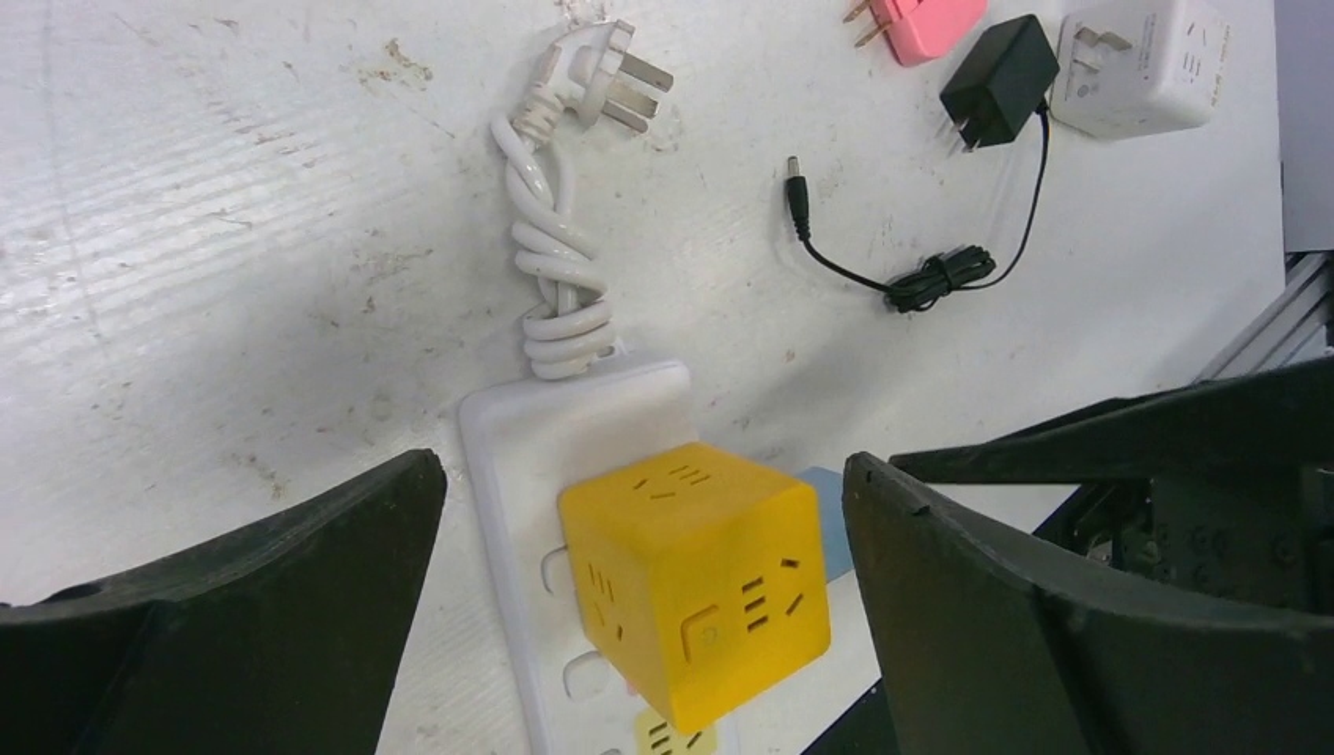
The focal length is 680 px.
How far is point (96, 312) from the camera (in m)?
0.181
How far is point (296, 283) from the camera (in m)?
0.204
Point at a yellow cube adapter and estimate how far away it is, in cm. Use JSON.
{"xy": [692, 527], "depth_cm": 18.4}
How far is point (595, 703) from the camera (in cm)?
24.3
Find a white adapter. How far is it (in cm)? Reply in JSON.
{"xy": [1141, 55], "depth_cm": 32.5}
